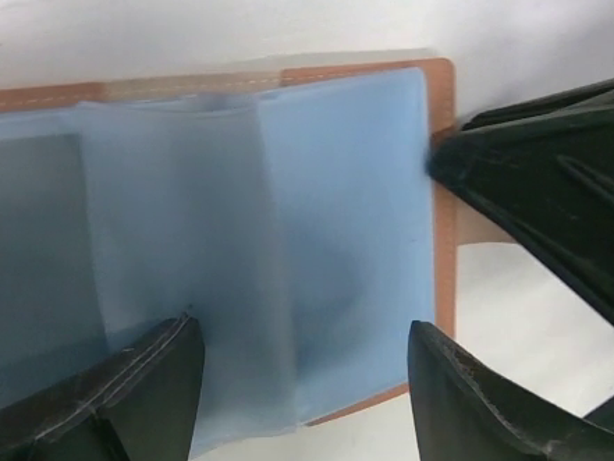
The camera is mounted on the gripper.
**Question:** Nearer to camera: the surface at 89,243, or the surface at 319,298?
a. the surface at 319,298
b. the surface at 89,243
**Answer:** b. the surface at 89,243

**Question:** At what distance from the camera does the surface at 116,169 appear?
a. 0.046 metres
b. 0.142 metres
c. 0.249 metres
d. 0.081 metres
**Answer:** b. 0.142 metres

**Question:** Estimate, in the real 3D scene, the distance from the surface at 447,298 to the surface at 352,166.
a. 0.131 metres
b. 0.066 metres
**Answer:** b. 0.066 metres

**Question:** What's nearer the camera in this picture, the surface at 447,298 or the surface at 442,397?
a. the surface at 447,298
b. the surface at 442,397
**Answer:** b. the surface at 442,397

